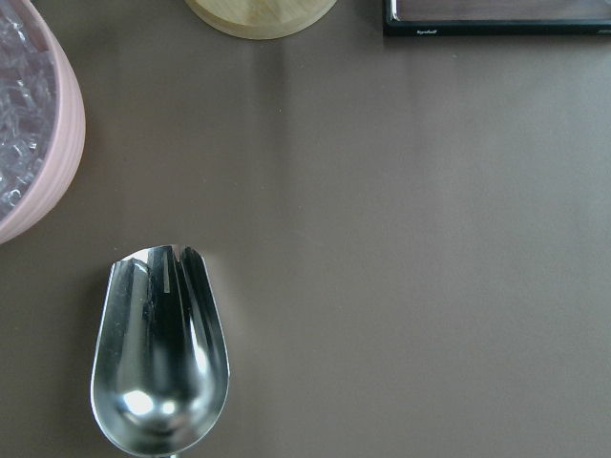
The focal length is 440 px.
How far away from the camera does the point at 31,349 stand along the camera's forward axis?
34.5 cm

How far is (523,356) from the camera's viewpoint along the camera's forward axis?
13.46 inches

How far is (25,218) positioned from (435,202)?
0.941ft

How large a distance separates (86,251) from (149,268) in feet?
0.193

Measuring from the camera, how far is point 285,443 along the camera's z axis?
1.114ft

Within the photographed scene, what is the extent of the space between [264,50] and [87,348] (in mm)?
276

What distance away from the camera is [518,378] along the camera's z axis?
0.341 metres

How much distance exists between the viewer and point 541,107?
35.4 centimetres

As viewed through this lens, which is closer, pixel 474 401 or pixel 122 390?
pixel 122 390

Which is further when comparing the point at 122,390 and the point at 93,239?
the point at 93,239

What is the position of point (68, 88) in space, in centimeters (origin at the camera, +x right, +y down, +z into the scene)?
(-14.7, -8.6, 27.2)

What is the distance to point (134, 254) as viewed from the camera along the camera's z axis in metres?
0.339

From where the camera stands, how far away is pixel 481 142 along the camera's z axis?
0.352 metres

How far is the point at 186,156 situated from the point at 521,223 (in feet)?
0.890

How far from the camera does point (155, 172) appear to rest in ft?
1.159

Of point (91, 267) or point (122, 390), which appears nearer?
point (122, 390)

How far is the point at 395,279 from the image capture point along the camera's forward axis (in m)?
0.347

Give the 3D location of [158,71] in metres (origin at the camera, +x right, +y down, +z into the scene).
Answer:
(-0.121, -0.127, 0.359)

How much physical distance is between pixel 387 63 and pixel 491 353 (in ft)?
0.800

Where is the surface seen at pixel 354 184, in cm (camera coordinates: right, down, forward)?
(3.8, -3.4, 35.1)

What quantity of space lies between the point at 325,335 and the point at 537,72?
0.271 metres
